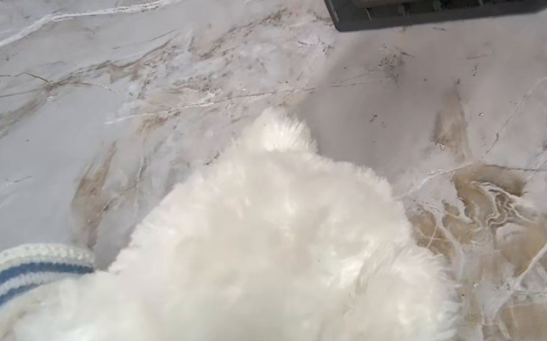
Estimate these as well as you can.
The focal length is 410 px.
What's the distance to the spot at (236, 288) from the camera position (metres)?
about 0.142 m
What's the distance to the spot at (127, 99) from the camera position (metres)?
about 0.376 m
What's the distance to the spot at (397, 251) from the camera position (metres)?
about 0.138 m
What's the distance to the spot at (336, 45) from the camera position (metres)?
about 0.343 m
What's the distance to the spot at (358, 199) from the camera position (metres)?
about 0.153 m
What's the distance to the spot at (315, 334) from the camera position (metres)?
about 0.133 m
